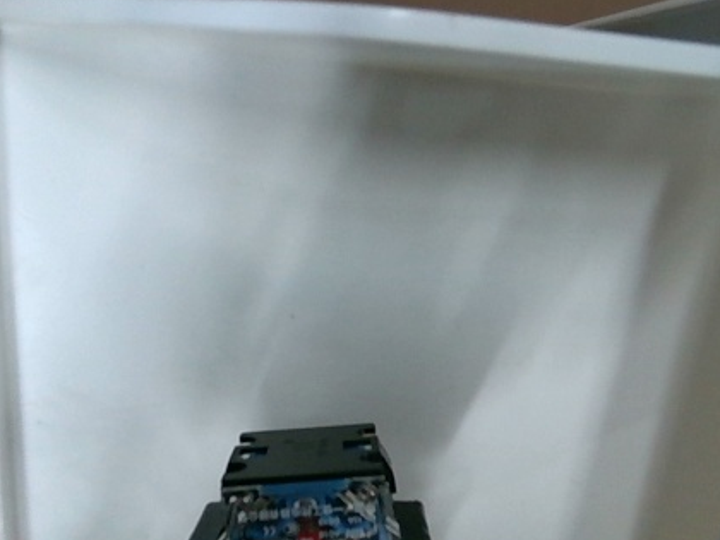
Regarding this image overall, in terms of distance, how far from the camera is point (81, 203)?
18.6cm

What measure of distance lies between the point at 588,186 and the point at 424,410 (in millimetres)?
85

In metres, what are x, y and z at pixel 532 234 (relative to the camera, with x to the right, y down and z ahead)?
(0.050, -0.010, 0.195)

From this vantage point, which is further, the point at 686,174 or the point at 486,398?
the point at 486,398

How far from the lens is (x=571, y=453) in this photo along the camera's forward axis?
0.217 m

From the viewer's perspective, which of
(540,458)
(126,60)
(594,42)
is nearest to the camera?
(594,42)

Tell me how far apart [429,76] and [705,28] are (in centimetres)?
6.5

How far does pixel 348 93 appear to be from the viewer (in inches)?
7.05

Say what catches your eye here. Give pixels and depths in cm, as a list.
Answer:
- tray floor (321, 223): 19.5 cm

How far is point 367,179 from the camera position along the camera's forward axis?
190mm

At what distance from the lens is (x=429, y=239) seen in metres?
0.196

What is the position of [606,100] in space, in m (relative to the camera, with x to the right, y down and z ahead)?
(0.065, -0.045, 0.178)

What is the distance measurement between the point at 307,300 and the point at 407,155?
0.172 feet

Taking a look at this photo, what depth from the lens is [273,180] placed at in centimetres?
19.1

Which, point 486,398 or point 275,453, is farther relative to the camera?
point 486,398

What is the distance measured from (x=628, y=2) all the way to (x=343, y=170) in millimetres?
285

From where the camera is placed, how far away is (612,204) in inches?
7.50

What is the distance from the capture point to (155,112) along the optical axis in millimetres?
178
